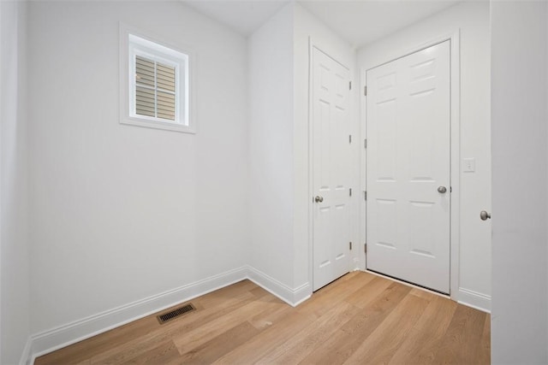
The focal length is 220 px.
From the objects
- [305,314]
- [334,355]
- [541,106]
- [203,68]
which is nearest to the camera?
[541,106]

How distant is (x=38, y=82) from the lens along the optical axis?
1399mm

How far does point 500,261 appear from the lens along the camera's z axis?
27.7 inches

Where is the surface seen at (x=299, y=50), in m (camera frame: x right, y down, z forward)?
(0.23, -1.19, 1.99)

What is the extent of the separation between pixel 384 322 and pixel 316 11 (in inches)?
108

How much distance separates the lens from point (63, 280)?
1.48 m

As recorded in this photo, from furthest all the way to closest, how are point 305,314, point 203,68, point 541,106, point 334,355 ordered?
point 203,68 → point 305,314 → point 334,355 → point 541,106

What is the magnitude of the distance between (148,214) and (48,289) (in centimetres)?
72

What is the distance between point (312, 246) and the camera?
213 centimetres

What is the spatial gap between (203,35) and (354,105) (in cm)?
177

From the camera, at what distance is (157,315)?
5.88 ft

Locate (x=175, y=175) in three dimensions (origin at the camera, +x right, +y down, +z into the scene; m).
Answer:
(-0.87, -0.06, 1.97)

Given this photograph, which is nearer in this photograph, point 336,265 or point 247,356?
point 247,356

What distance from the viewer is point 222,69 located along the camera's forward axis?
7.47ft

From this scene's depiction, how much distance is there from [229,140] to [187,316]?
1.64 metres

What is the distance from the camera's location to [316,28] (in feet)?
7.04

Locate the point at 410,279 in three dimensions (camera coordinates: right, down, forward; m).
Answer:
(1.39, 0.99, 2.26)

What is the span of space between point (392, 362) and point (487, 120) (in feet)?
6.37

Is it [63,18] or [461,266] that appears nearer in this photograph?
[63,18]

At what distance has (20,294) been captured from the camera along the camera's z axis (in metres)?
1.22

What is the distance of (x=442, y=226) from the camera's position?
2061 mm

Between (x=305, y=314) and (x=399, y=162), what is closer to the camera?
(x=305, y=314)

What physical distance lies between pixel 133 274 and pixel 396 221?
251cm
